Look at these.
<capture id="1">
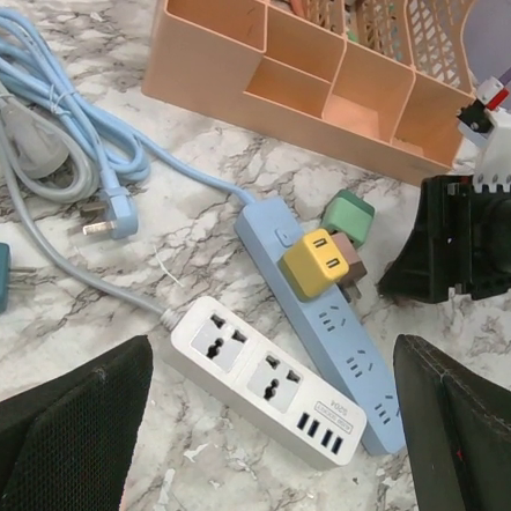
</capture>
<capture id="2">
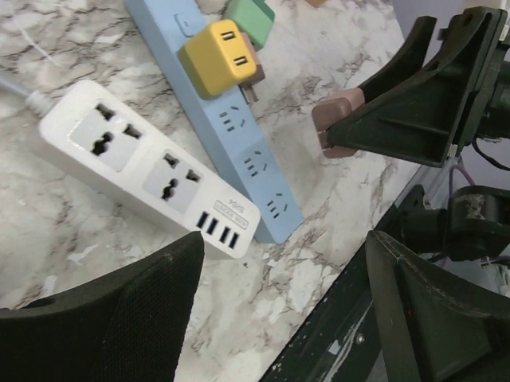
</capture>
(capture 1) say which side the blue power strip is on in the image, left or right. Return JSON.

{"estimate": "right"}

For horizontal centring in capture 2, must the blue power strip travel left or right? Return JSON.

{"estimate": "right"}

